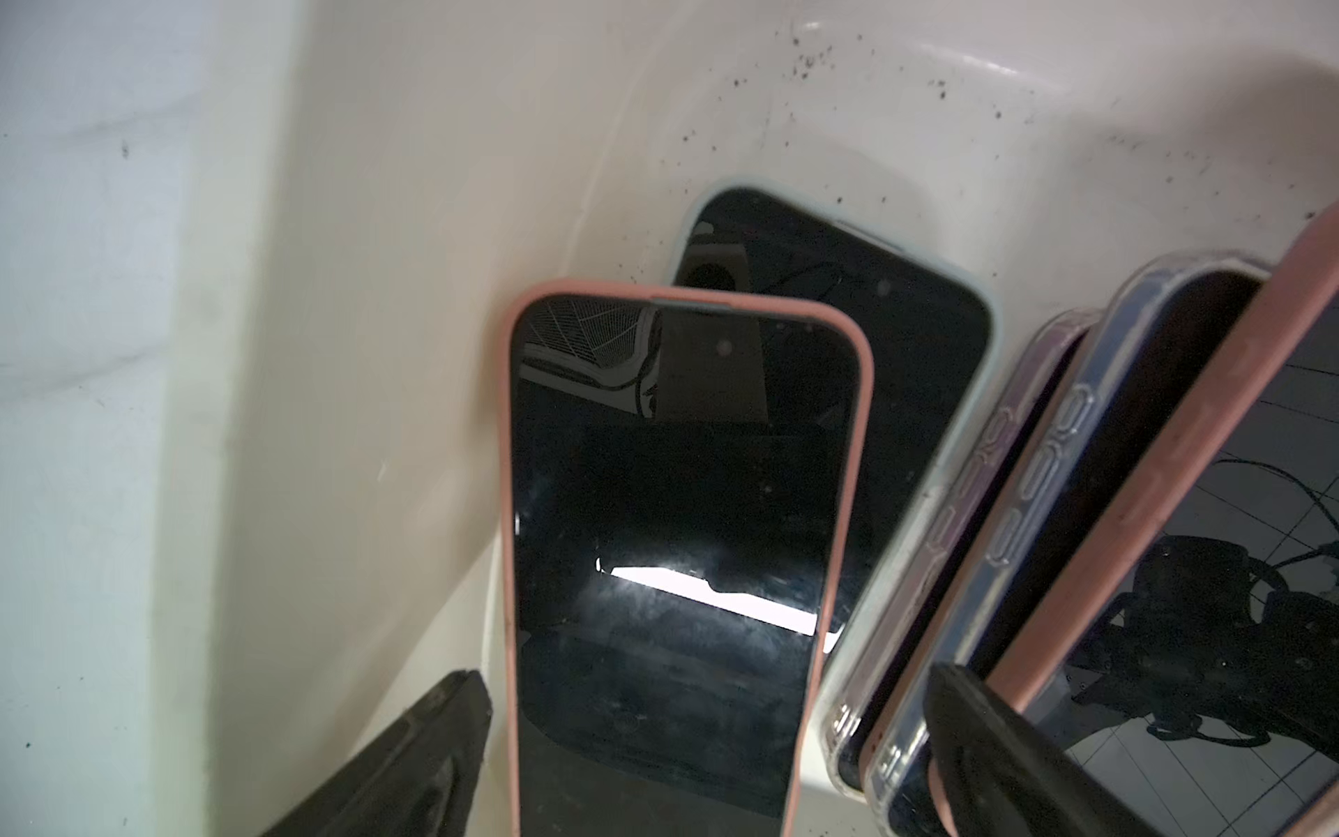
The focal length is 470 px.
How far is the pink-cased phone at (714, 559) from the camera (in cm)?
11.2
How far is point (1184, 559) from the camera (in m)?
0.104
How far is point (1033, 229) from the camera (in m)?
0.117
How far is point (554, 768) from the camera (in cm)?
12.9
